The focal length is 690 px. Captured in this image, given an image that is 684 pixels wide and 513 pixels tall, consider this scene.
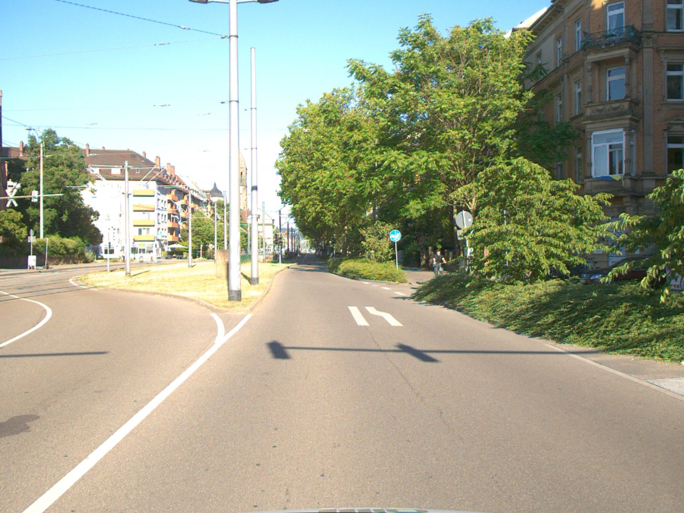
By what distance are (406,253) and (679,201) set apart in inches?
2267

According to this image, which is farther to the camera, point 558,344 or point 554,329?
point 554,329

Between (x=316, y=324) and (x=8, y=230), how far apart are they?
60362 millimetres

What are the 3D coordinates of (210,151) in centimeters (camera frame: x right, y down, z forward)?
(-574, -438, 3000)

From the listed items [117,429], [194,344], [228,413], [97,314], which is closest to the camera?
[117,429]

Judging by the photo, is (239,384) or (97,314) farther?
(97,314)

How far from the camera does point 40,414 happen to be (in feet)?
22.3

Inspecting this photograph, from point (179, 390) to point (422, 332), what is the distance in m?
7.19

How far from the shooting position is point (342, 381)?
864 cm

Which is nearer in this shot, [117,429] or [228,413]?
[117,429]

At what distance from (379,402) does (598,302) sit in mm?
6410

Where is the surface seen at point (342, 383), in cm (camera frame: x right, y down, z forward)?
(0, 150, 853)

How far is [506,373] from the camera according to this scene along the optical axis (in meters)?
9.34

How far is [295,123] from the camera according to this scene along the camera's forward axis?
251 ft

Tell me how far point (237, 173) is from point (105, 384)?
483 inches

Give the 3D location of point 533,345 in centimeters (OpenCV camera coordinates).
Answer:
(334, 148, 1209)

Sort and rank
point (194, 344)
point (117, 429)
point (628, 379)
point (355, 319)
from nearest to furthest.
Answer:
point (117, 429) → point (628, 379) → point (194, 344) → point (355, 319)

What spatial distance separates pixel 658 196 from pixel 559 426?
5379 mm

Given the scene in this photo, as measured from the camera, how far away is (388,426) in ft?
21.2

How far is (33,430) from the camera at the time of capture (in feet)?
20.2

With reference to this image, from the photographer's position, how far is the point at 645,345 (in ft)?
35.1

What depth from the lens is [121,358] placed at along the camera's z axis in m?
10.4

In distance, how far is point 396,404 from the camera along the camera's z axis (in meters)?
7.30
